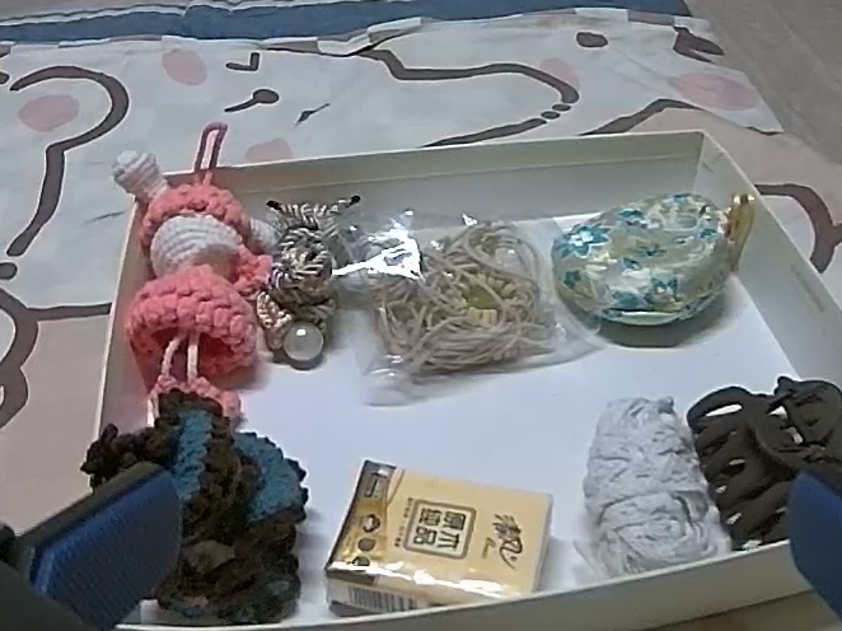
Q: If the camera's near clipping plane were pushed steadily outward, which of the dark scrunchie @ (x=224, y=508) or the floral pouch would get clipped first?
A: the dark scrunchie
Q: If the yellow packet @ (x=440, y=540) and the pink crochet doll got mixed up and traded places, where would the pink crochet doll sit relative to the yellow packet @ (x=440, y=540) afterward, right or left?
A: right
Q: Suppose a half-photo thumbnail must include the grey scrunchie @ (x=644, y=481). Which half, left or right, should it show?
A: right
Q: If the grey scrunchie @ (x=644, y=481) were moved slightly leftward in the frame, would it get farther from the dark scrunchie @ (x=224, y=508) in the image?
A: no
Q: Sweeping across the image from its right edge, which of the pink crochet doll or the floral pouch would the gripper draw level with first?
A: the floral pouch
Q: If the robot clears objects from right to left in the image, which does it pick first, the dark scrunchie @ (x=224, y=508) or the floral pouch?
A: the floral pouch
